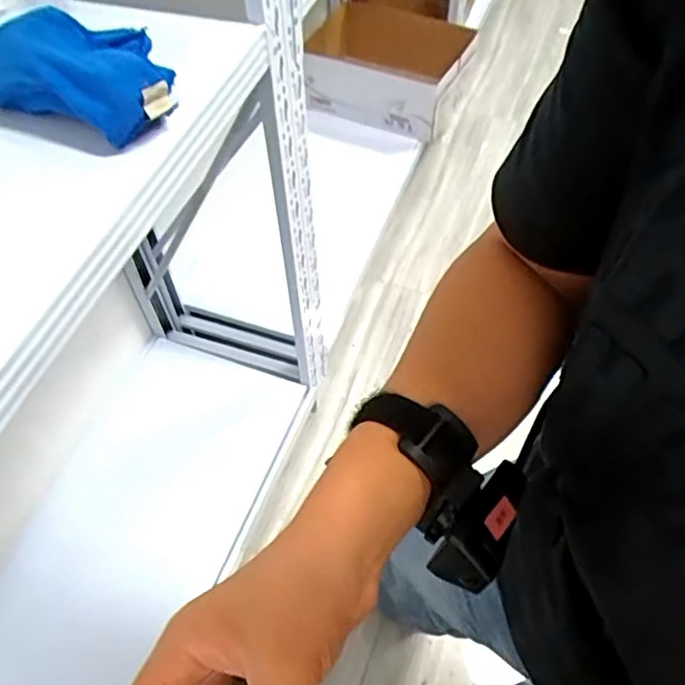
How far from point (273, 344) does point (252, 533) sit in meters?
0.43

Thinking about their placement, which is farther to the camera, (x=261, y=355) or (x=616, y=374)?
(x=261, y=355)

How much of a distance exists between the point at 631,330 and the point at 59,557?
132.9 centimetres

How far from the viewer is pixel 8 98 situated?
2.047 ft

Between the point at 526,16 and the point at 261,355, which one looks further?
the point at 526,16

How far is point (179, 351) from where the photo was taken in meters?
1.43

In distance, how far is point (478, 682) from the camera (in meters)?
1.13

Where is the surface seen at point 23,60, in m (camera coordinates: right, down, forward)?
(-0.308, -0.271, 0.597)

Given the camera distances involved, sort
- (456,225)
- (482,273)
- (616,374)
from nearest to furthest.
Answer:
1. (616,374)
2. (482,273)
3. (456,225)

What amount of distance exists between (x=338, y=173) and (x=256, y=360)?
64.7 cm

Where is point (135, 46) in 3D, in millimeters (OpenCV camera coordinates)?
(-205, -293, 621)

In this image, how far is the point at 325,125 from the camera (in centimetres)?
173.4

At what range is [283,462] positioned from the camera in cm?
138.1

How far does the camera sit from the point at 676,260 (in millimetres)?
232

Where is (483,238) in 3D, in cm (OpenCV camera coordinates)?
(8.4, -6.2, 38.2)

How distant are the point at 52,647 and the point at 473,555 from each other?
4.198 feet

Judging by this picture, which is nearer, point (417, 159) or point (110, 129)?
point (110, 129)

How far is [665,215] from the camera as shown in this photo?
23.3 cm

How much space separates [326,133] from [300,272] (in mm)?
741

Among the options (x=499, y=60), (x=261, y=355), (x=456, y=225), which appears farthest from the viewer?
(x=499, y=60)

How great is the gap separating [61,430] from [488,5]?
205.2 centimetres

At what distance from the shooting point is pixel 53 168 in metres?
0.63

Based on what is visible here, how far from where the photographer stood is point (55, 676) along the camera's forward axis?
1.24 metres
